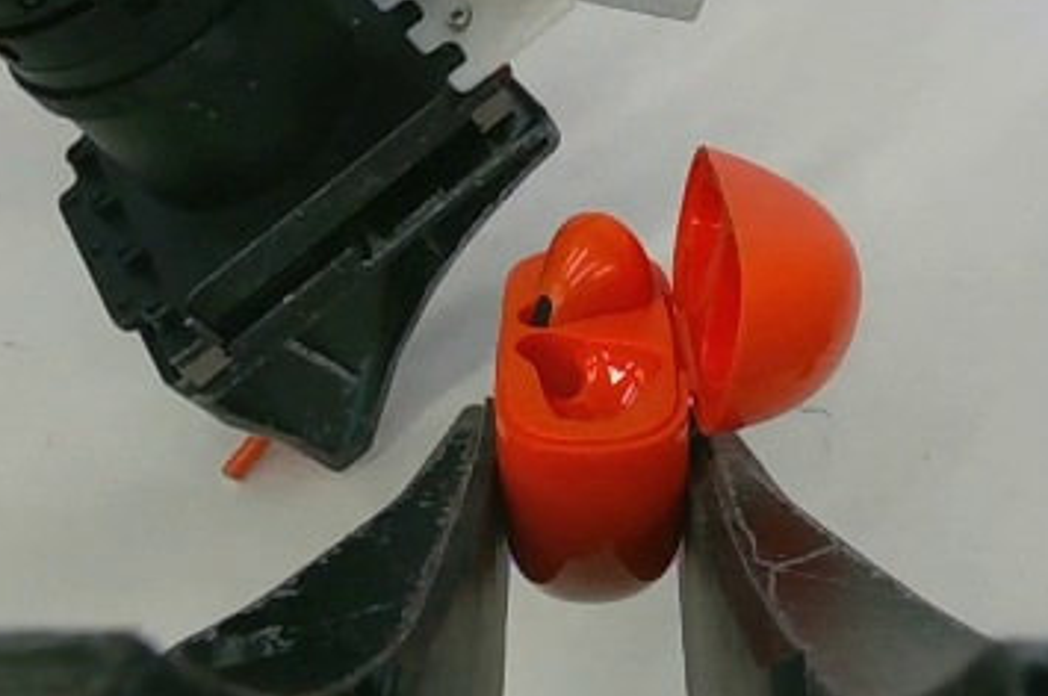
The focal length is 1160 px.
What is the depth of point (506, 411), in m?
0.12
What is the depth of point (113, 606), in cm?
29.7
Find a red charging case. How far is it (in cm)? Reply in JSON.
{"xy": [618, 361], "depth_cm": 12.7}
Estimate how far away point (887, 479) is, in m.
0.33
